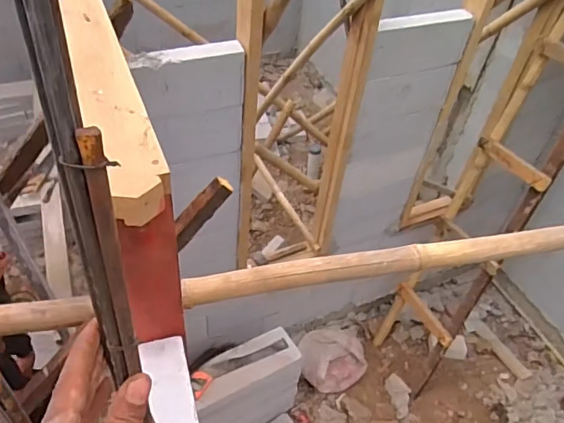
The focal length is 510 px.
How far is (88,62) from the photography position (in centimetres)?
79.6

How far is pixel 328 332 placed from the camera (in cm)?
287.6

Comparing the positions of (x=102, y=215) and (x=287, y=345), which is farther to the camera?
(x=287, y=345)

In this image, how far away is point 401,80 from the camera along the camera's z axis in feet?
6.354

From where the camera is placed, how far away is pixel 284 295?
2796 mm

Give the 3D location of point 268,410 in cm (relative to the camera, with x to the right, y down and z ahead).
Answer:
(-6.3, 93.0, 243.6)

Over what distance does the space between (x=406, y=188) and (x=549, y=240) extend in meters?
1.303

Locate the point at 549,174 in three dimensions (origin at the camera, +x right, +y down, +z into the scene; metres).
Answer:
(1.044, -0.147, 2.044)

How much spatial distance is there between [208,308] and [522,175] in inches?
58.93

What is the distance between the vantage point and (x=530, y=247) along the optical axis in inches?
44.40

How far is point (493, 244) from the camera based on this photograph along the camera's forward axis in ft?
3.509

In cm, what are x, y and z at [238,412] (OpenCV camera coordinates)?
(-19.6, 88.4, 229.0)

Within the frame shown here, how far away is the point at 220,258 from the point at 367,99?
84.8 cm

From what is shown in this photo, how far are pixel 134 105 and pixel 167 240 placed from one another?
197 millimetres

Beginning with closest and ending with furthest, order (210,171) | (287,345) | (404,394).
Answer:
1. (210,171)
2. (287,345)
3. (404,394)

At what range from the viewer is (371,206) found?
2.415 metres

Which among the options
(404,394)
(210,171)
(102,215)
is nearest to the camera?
(102,215)

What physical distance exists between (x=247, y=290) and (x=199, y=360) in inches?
54.21

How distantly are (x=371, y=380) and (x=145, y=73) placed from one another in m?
2.072

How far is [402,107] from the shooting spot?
2.034m

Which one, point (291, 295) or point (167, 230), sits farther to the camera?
point (291, 295)

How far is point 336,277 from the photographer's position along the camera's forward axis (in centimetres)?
101.4
